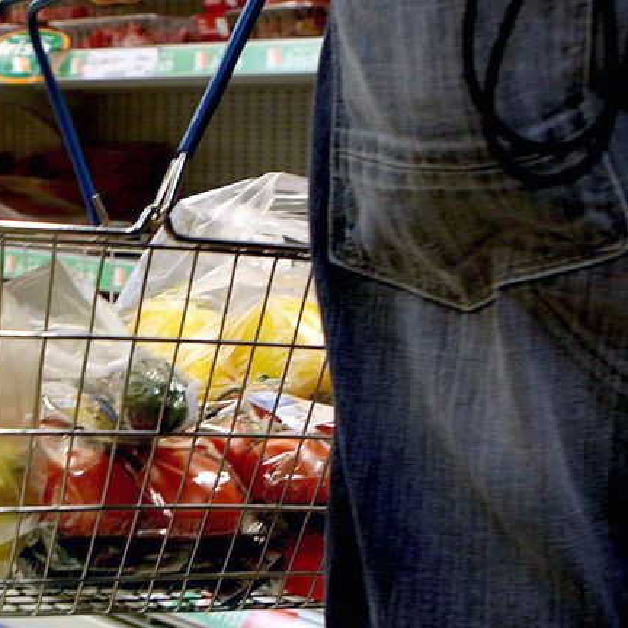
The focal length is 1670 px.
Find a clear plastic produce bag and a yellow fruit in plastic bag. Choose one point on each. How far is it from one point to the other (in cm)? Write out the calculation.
Clear plastic produce bag: at (234, 292), depth ~ 113.2 cm
Yellow fruit in plastic bag: at (282, 332), depth ~ 109.2 cm
Gap across the image ~ 3.9 cm
Depth gap = 113.2 - 109.2 = 4.0 cm
Distance = sqrt(gap across the image**2 + depth gap**2) = sqrt(3.9**2 + 4.0**2) = 5.6 cm
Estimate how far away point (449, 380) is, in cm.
82.3
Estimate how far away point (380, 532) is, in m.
0.849
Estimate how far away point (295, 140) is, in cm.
217.8
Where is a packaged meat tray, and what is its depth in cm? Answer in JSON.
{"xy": [128, 31], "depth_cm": 194.8}
